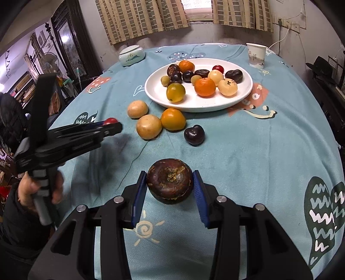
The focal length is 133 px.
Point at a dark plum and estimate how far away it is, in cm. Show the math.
Location: (194, 134)
Opposite edges: (185, 140), (204, 132)
Apparent size = √((204 - 185)² + (140 - 132)²) = 21 px
Actual size ≈ 3.1 cm
Depth = focal length × actual size / apparent size = 133 × 3.1 / 21 = 19.6 cm
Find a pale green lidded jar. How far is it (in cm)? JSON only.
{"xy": [131, 56], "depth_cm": 52.1}
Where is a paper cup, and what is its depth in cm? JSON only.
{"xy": [256, 55], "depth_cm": 29.1}
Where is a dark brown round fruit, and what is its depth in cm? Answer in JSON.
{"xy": [170, 182], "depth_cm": 10.5}
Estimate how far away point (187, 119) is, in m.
0.237
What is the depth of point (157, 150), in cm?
21.3
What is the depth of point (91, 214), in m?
0.062
